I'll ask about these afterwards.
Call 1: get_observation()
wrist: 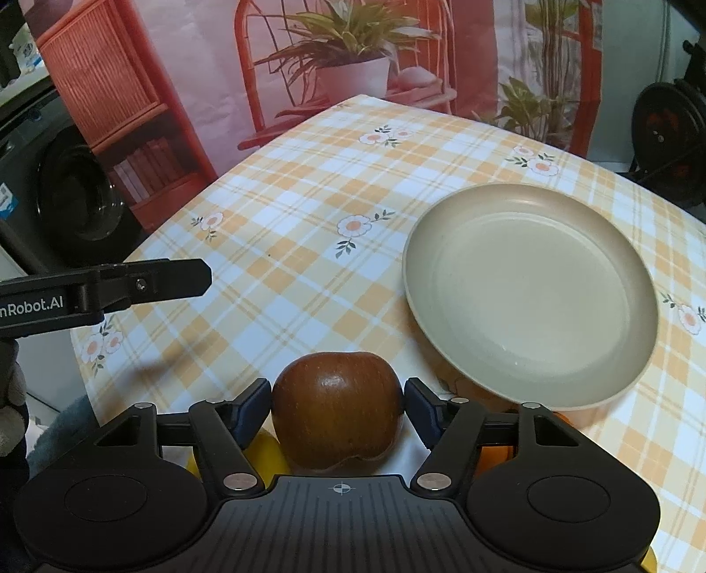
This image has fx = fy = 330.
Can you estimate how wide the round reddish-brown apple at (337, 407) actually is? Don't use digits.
Six centimetres.

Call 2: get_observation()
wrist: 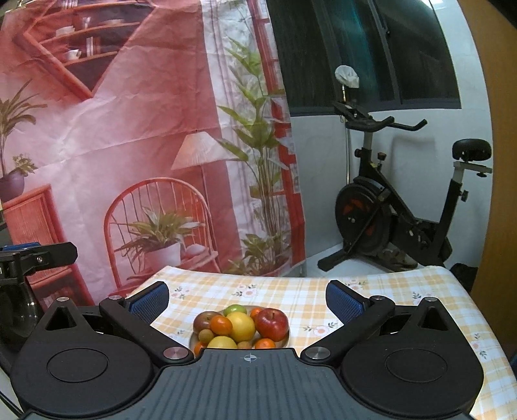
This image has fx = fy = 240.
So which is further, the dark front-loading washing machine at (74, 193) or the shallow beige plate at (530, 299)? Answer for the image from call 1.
The dark front-loading washing machine.

